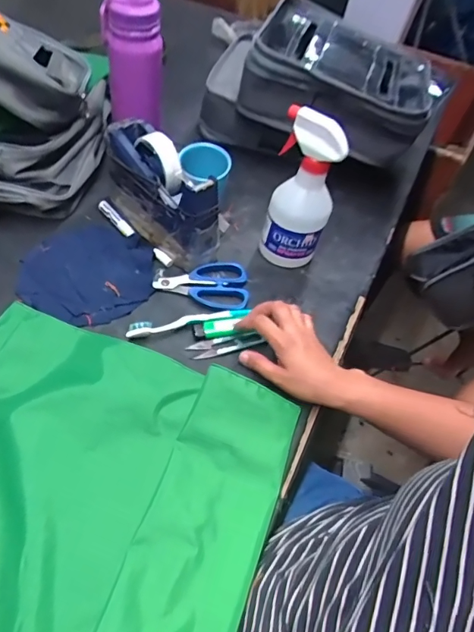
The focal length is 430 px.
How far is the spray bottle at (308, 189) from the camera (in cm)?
55.7
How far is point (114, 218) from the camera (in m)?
0.632
